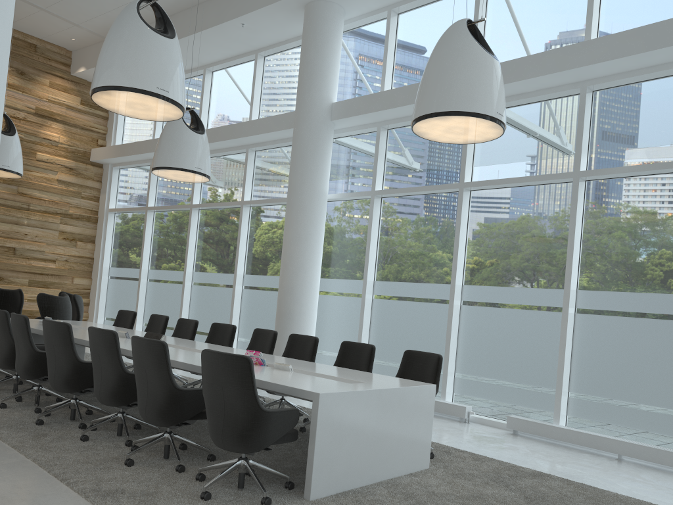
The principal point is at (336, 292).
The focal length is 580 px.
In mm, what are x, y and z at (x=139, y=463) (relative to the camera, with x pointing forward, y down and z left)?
(4424, 1297, 1499)

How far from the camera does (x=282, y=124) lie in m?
10.1

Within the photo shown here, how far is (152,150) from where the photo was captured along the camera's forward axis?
12564mm

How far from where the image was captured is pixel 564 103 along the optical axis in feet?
23.9

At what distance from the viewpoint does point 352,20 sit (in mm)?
9703

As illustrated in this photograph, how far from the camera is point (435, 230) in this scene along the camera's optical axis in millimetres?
8472

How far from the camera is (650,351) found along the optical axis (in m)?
6.34

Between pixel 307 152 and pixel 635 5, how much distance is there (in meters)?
4.75

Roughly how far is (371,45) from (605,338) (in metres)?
5.99

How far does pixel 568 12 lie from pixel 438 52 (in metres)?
3.15

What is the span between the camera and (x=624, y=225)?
6.65m

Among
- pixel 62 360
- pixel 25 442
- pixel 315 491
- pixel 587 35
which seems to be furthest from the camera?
pixel 587 35

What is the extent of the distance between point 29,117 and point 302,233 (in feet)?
26.1

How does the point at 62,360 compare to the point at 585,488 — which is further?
the point at 62,360

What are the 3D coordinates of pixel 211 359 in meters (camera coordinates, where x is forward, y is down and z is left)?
(3.86, 0.44, 0.83)

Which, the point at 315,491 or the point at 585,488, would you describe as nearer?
the point at 315,491

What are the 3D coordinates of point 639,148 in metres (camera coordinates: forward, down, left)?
(6.61, -1.64, -3.43)

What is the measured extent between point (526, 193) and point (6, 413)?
21.1ft

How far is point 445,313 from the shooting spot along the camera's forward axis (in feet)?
27.0

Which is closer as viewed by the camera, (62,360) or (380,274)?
(62,360)

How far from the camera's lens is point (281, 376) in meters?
4.67

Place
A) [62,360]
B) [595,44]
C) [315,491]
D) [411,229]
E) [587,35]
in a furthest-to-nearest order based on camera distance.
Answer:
[411,229]
[587,35]
[595,44]
[62,360]
[315,491]

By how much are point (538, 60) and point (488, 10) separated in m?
1.68
